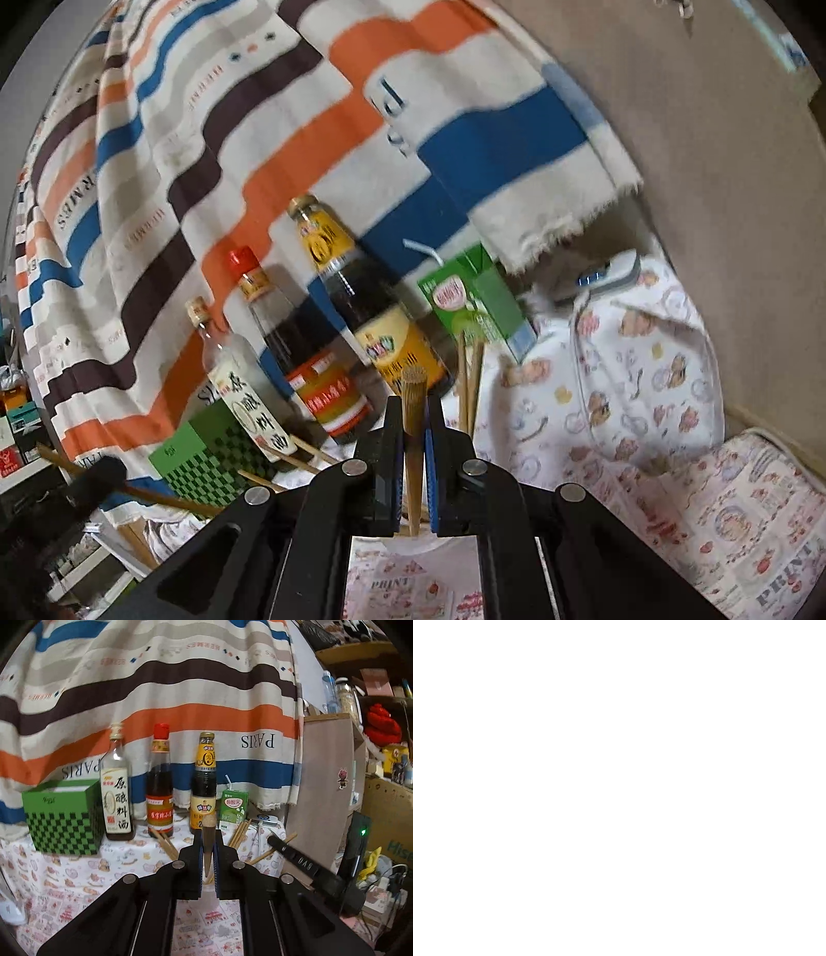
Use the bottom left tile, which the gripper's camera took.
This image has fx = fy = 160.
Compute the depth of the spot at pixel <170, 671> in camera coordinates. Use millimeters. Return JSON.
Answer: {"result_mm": 307}
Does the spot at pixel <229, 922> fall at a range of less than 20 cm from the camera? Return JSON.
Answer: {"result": false}
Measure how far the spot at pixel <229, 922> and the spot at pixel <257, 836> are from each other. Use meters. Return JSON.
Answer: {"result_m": 0.255}
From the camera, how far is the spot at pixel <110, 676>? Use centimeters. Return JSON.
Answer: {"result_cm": 25.3}
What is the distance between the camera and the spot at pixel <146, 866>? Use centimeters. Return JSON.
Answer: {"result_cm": 31.7}
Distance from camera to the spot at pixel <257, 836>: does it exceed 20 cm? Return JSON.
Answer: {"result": true}
